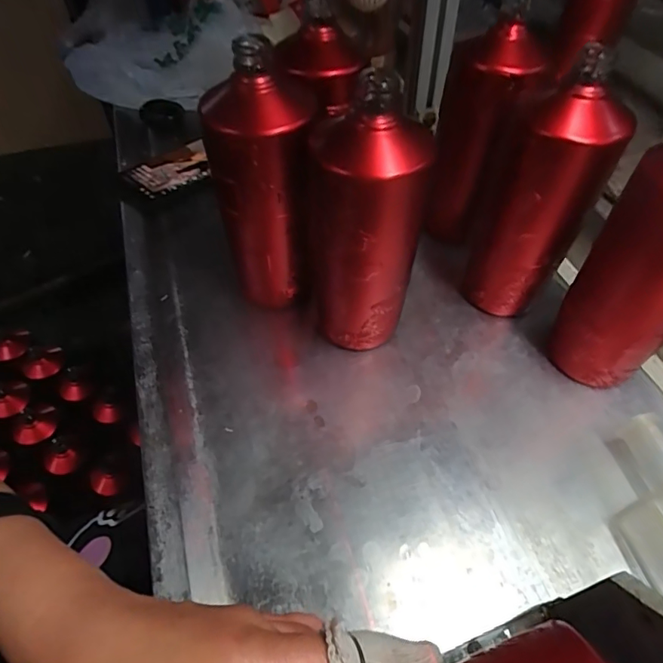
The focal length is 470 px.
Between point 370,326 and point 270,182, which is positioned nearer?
point 270,182

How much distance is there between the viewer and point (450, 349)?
42.9 cm

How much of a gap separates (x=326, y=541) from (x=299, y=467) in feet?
0.191

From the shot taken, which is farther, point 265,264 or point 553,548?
point 265,264

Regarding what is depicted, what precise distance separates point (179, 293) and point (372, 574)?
308 millimetres

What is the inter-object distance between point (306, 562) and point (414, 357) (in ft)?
0.642

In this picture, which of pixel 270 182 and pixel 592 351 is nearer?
pixel 270 182

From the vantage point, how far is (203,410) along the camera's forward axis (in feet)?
1.265

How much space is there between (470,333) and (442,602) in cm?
23.4

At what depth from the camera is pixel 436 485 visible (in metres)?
0.346

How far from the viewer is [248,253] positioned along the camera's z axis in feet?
1.382

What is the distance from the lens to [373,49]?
0.588 metres

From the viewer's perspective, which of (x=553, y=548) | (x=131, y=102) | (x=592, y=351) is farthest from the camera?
(x=131, y=102)

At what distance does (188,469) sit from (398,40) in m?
0.578

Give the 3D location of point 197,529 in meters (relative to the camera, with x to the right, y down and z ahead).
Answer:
(-0.091, 0.135, 0.319)

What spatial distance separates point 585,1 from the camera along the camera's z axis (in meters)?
0.611

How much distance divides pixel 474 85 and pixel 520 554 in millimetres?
386

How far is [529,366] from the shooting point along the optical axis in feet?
1.391

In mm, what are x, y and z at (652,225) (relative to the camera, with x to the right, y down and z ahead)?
(210, -69, 311)

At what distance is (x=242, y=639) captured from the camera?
19.2 cm

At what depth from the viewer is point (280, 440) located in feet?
1.211

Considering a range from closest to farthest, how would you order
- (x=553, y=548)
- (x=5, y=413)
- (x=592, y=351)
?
(x=553, y=548), (x=592, y=351), (x=5, y=413)

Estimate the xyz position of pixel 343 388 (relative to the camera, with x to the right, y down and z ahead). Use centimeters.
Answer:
(1.0, 4.9, 40.4)
